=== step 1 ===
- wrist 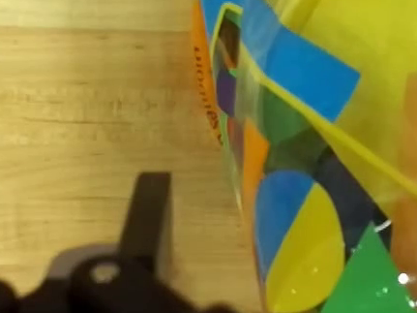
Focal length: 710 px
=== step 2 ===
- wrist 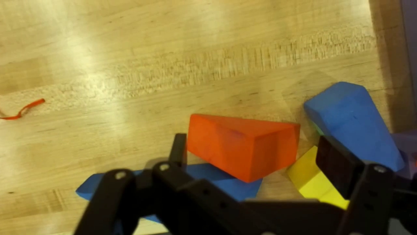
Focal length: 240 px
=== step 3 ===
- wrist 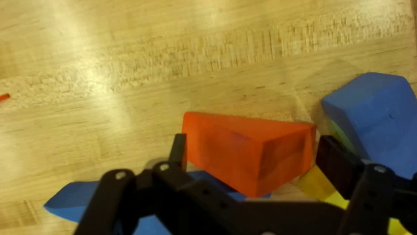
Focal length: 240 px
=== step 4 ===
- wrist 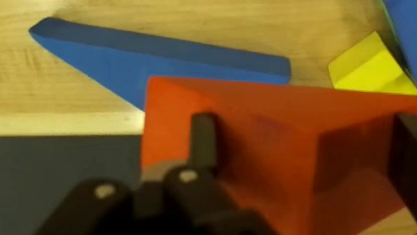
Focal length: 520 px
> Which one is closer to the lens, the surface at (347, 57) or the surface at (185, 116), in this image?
The surface at (185, 116).
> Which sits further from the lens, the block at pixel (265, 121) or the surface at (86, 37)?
The surface at (86, 37).
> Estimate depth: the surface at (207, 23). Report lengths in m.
Around 0.340 m.
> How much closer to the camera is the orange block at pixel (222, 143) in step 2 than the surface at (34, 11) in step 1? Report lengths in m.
0.097 m.
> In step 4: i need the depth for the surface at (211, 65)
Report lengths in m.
Around 0.315 m.
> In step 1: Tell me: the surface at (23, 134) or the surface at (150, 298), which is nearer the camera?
The surface at (150, 298).
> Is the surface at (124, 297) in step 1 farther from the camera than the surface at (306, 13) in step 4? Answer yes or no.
No.
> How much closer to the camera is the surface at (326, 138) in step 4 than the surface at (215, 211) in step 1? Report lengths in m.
0.196 m.
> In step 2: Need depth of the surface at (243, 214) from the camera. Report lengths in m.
Around 0.076 m.
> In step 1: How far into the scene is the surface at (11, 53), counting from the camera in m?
Around 0.302 m.
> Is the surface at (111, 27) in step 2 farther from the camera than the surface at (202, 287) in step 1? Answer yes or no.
No.
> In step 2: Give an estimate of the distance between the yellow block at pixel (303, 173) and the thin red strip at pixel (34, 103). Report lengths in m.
Around 0.260 m.
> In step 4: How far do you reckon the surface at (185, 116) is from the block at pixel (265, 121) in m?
Around 0.034 m.
